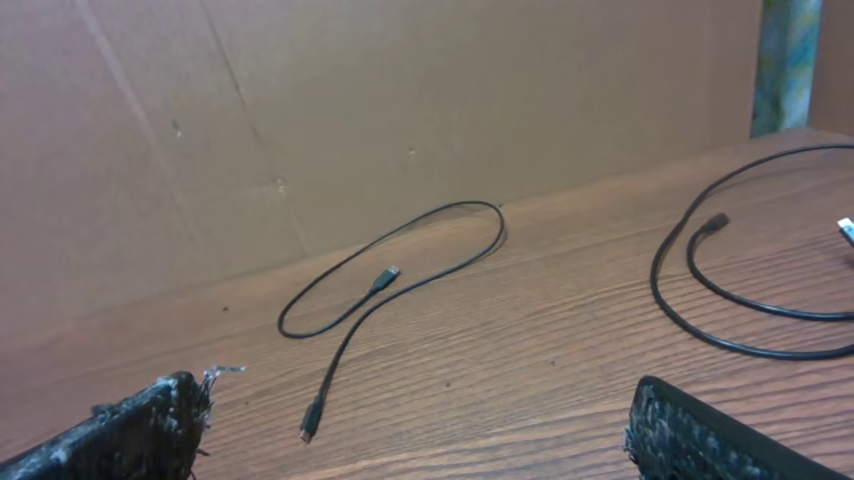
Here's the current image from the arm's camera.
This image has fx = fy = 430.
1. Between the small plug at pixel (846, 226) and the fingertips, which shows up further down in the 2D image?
The fingertips
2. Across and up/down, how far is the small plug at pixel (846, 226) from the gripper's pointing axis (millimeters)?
Right 332 mm; down 61 mm
